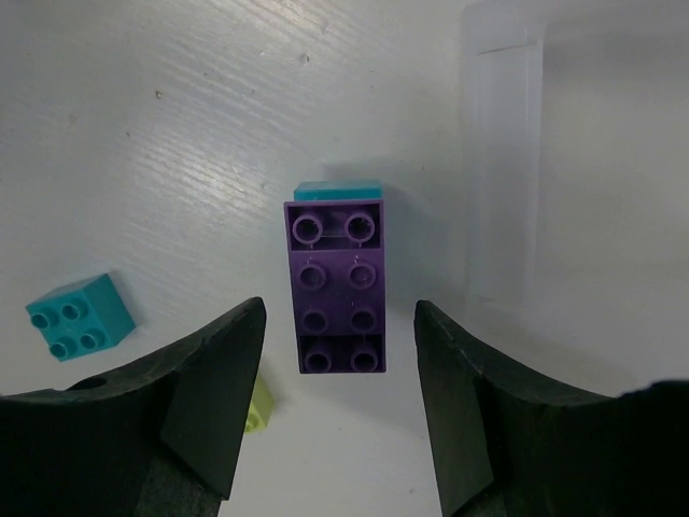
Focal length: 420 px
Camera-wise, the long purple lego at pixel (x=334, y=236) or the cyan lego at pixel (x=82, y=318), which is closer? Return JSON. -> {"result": "long purple lego"}
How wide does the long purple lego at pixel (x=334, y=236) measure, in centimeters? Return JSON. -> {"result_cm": 3.0}
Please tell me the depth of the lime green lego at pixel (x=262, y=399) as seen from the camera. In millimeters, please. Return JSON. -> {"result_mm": 213}
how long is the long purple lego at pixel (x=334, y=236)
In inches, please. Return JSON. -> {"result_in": 2.3}
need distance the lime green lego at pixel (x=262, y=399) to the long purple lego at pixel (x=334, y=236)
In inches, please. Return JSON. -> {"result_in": 4.6}
